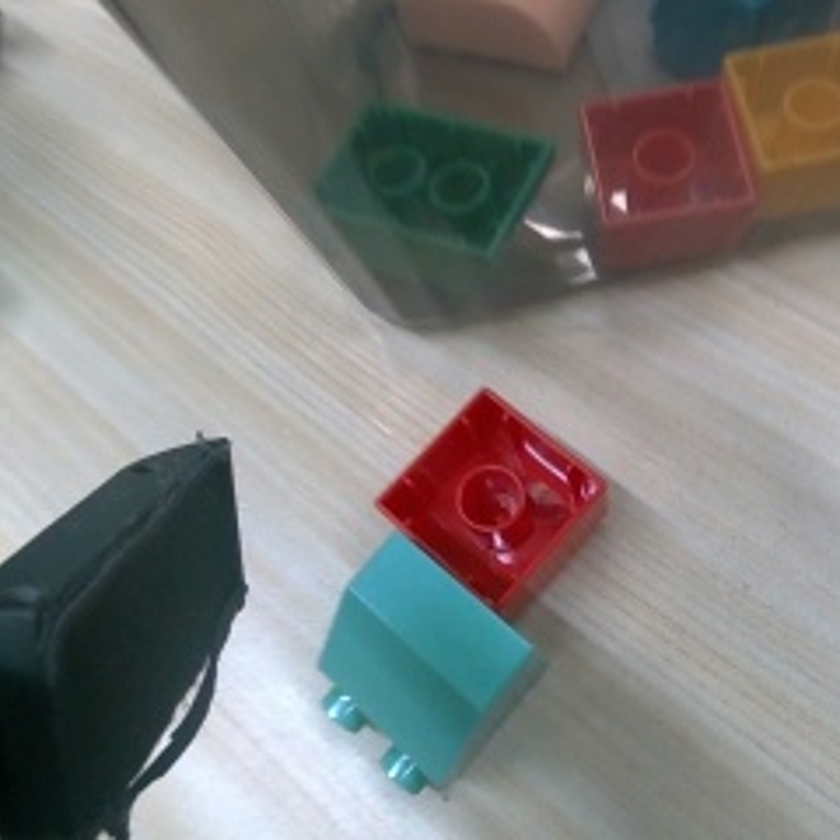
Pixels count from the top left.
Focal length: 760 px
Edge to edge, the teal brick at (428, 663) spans 3 centimeters.
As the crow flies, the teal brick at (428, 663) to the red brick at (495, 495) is 4 centimeters.
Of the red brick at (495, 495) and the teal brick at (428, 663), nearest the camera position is the teal brick.
